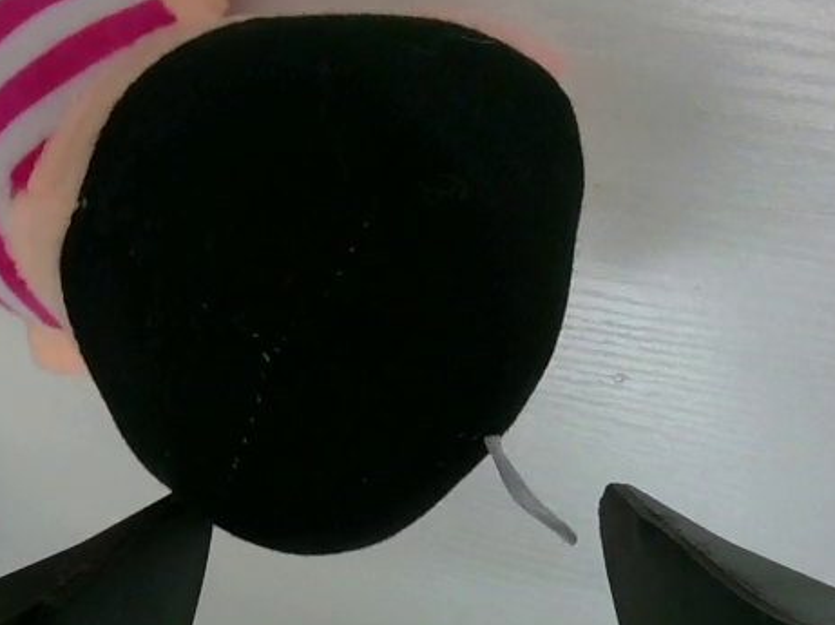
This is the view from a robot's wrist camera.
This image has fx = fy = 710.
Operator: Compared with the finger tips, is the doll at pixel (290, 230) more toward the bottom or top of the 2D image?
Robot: top
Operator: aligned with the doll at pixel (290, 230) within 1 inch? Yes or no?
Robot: no
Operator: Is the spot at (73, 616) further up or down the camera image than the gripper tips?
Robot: down
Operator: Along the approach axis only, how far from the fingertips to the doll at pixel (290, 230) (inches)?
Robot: roughly 0.5 inches
